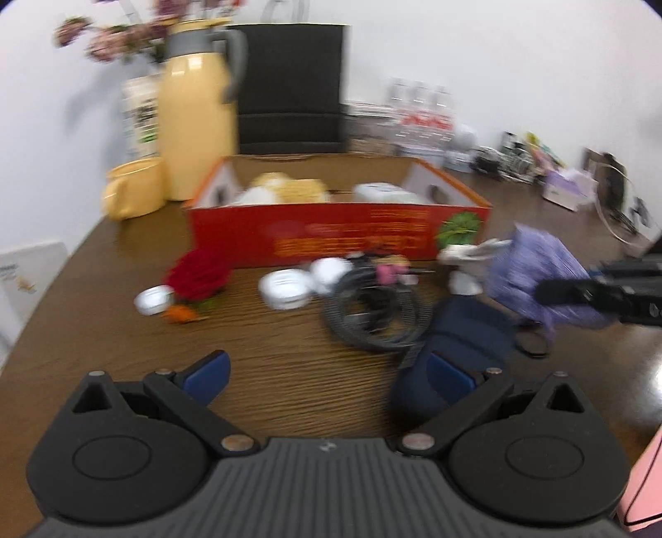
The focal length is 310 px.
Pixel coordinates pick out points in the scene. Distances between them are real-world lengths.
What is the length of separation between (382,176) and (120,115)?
0.643 metres

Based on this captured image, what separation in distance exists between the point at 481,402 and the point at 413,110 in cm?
76.6

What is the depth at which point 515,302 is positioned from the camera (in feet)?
0.615

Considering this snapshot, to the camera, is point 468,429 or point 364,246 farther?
point 364,246

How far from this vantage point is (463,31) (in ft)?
1.941

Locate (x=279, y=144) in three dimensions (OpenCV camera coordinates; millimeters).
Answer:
(-104, -273, 598)

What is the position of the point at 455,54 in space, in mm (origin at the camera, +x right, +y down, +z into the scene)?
(342, -605, 632)

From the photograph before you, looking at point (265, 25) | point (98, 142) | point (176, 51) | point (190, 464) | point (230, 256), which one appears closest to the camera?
point (190, 464)

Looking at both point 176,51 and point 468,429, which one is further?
point 176,51

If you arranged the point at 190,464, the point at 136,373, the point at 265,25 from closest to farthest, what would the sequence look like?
the point at 190,464 → the point at 136,373 → the point at 265,25

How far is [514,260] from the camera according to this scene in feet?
0.601

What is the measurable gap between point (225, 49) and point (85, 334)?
21.94 inches

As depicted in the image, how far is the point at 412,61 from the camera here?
2.082ft

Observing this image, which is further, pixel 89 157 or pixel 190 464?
pixel 89 157

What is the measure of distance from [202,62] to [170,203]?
0.800ft

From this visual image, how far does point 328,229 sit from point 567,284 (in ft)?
0.717

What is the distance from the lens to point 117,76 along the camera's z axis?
0.494 meters

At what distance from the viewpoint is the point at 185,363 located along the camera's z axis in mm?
211

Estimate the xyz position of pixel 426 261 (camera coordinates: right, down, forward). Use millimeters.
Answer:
(111, -17, 344)

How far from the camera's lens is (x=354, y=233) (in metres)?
0.310

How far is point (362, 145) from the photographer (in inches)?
24.49

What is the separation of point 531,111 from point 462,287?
0.907 meters

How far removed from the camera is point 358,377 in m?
0.213
